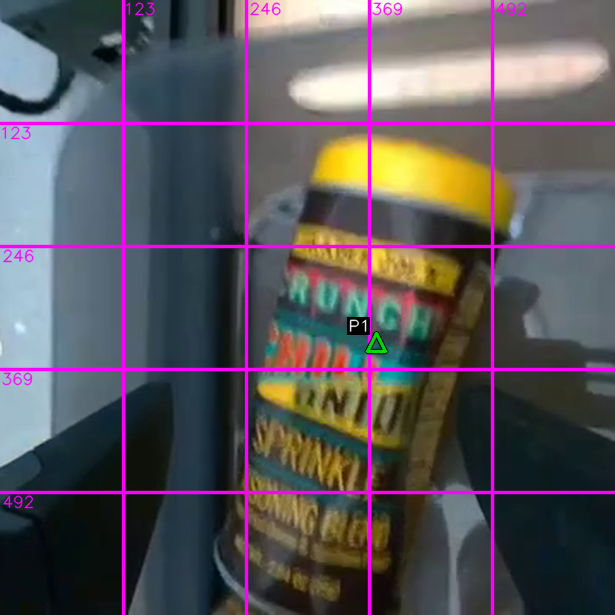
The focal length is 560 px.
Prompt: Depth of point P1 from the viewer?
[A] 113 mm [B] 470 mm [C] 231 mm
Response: [A]

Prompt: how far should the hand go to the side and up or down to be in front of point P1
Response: 12 mm right / 11 mm up

